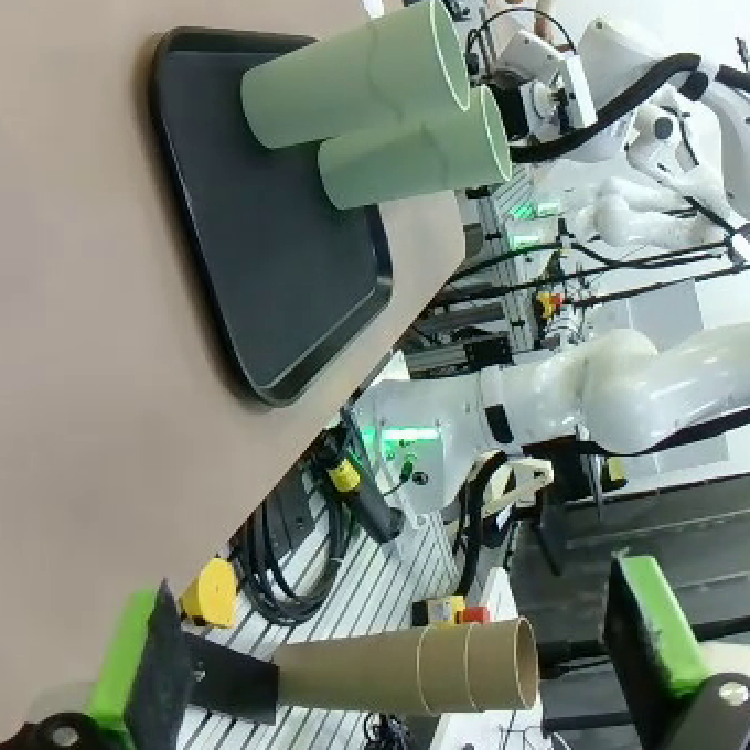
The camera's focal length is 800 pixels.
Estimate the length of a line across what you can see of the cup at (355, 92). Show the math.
Physical size ≈ 7.0 cm
Edges: (343, 34), (363, 129)
Size in the image = √((363 − 343)² + (129 − 34)²) = 97 px
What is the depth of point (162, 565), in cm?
38.5
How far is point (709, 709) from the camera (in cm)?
9.3
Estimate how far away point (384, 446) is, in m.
0.958
